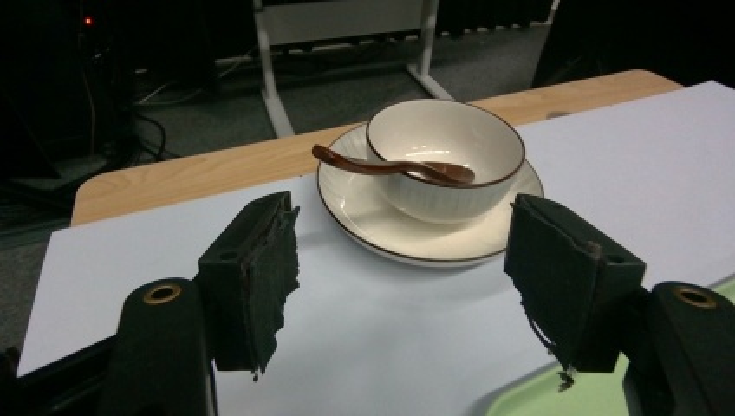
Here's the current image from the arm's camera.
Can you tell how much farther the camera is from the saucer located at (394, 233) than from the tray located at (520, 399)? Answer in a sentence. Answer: I'd say 8.8 centimetres.
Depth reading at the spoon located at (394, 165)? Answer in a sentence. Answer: The depth is 23.1 centimetres.
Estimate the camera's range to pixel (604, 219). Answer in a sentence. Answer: I'd estimate 32.0 centimetres.
